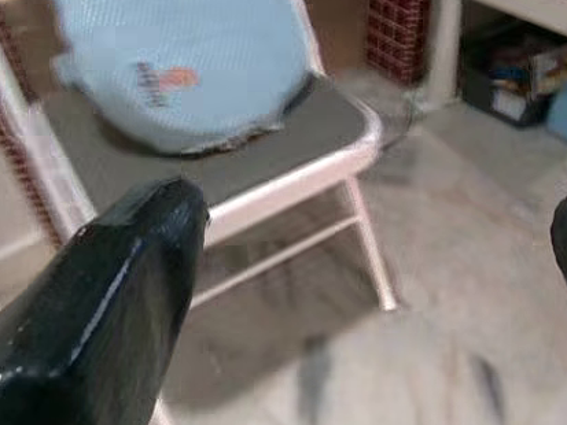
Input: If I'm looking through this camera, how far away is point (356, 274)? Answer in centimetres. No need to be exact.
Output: 105
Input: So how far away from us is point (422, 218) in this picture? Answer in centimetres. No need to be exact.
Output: 113
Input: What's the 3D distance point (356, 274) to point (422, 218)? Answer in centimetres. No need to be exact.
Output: 20
